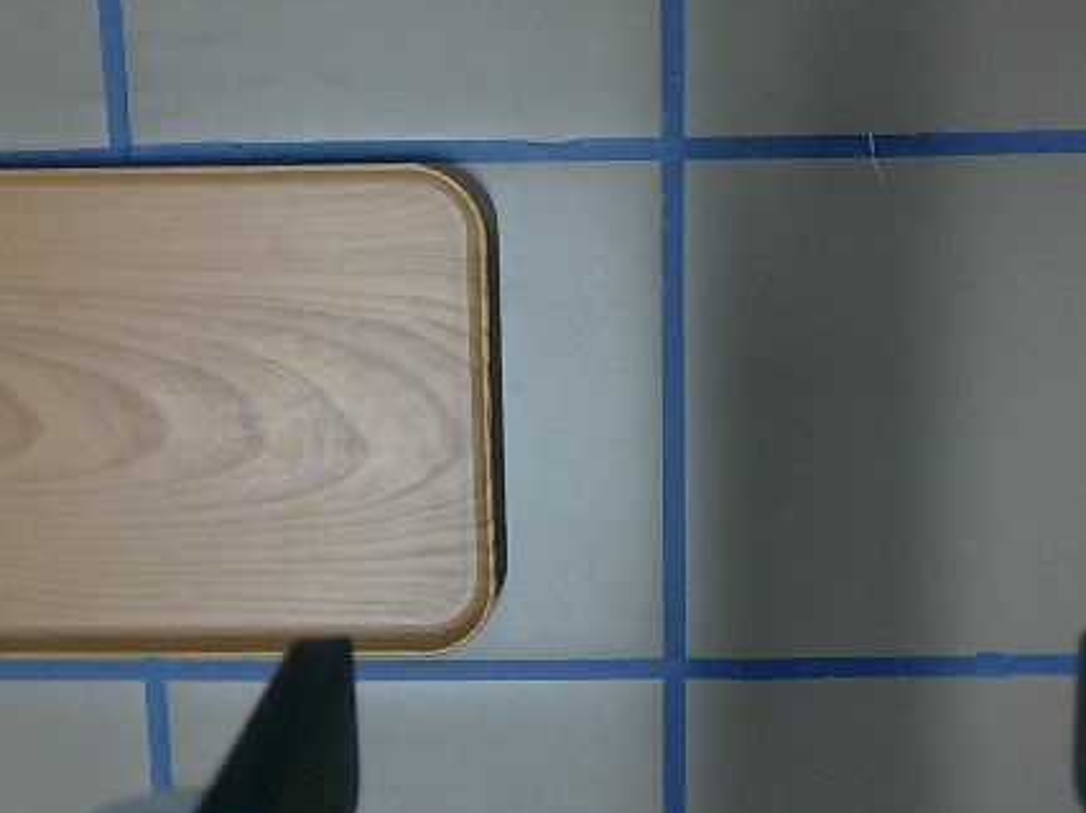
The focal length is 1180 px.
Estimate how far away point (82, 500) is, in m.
0.539
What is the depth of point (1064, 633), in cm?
54.3
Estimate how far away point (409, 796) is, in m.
0.558
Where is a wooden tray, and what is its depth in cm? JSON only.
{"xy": [131, 411], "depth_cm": 53.4}
